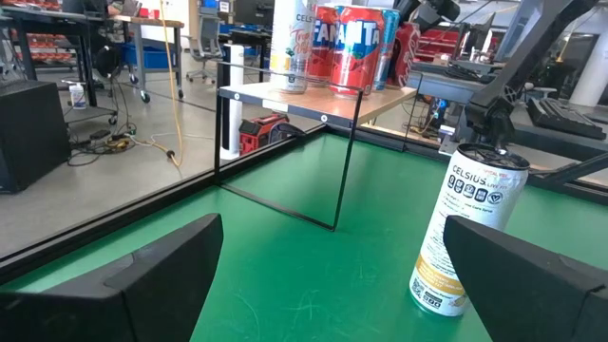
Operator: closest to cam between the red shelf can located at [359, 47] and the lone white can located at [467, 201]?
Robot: The lone white can
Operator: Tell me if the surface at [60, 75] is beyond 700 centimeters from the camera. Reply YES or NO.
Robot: NO
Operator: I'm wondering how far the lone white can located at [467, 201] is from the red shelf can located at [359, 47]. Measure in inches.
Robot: 11.2 inches
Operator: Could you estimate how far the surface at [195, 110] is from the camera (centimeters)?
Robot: 382.7 centimeters
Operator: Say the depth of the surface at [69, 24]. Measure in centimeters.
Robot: 284.0 centimeters
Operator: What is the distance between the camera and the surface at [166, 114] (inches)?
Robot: 141.8 inches
